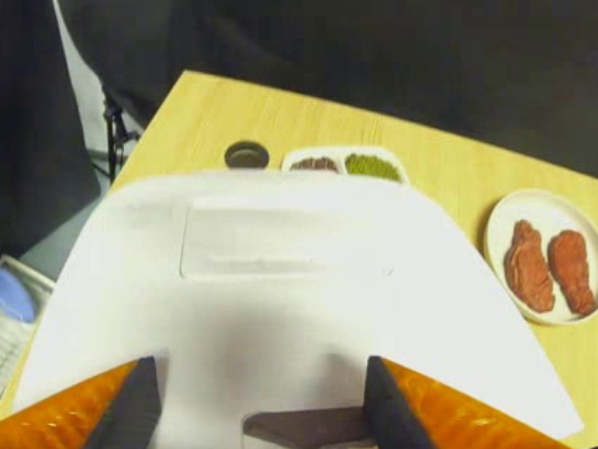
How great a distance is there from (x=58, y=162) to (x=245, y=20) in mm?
605

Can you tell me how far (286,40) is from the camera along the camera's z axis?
2.223 feet

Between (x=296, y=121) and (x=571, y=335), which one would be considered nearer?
(x=571, y=335)

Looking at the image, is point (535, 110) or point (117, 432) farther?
point (535, 110)

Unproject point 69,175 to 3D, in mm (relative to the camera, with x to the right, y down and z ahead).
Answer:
(-579, -136, 1028)

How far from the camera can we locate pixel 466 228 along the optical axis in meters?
0.54

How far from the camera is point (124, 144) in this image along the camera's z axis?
1.12 metres

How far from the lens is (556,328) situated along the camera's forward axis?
1.514 ft

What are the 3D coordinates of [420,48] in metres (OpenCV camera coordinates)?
(0.183, -0.288, 0.598)

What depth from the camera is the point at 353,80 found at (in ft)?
2.31

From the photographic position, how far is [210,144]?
1.827 ft

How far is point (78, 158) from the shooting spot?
103.6 cm

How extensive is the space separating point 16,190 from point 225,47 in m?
0.56

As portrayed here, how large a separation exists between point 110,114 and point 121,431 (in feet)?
3.42

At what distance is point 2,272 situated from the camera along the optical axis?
0.87m

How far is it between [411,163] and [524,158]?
0.660 feet

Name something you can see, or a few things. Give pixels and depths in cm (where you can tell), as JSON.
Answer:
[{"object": "dark button", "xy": [308, 428]}, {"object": "plate", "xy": [548, 256], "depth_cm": 50.6}, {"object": "rice cooker", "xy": [273, 299]}]
